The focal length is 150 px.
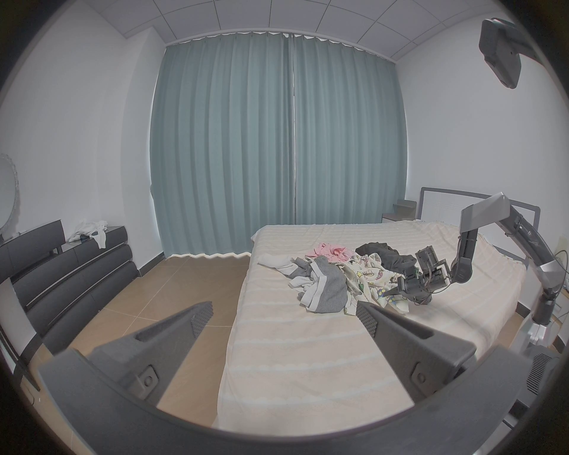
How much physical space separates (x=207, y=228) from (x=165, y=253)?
27.37 inches

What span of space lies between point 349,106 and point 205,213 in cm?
216.9

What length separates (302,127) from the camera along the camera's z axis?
1495mm

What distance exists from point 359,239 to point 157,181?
2.156m

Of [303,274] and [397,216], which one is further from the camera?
[397,216]

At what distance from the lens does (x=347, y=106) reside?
147.1 cm

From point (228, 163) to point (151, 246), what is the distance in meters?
1.325

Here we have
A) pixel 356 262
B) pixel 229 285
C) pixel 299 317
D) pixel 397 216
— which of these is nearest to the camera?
pixel 299 317

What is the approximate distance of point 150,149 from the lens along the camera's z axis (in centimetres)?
131.7

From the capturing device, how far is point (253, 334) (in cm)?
36.2

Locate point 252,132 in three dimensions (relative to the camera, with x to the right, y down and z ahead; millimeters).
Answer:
(-338, -1018, 1469)

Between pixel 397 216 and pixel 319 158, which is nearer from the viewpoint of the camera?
pixel 319 158

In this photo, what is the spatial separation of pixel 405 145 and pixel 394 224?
4.125 ft

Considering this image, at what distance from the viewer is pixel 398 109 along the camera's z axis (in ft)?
4.905

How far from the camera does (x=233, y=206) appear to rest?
5.503 ft

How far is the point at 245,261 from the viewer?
171.3 cm

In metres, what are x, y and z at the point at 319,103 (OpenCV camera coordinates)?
(0.402, -1.430, 1.436)

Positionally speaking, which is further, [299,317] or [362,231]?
[362,231]

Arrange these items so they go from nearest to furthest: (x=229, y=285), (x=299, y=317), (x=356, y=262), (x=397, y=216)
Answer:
1. (x=299, y=317)
2. (x=356, y=262)
3. (x=229, y=285)
4. (x=397, y=216)

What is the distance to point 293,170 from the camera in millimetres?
1593

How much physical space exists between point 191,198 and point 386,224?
2.225 m

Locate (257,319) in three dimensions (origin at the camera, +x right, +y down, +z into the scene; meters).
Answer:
(-0.080, 0.278, 0.415)

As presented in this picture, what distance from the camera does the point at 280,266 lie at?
0.676 metres
